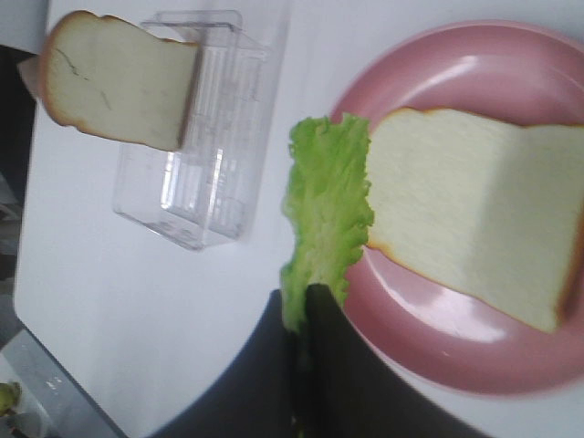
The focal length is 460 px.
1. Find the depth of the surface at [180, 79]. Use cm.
43.7
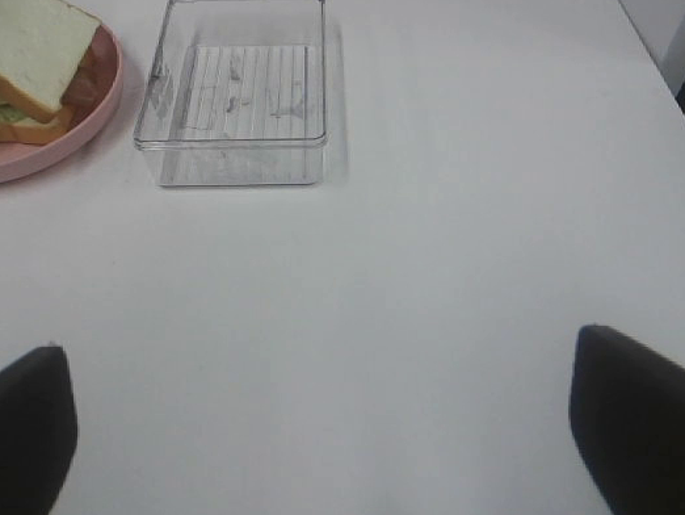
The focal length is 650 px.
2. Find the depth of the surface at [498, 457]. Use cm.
35.7
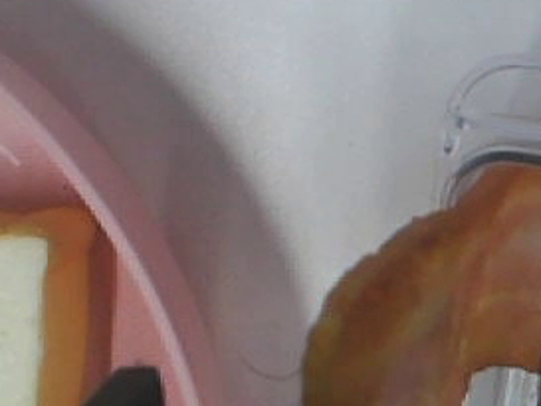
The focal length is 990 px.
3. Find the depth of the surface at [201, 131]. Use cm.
20.0
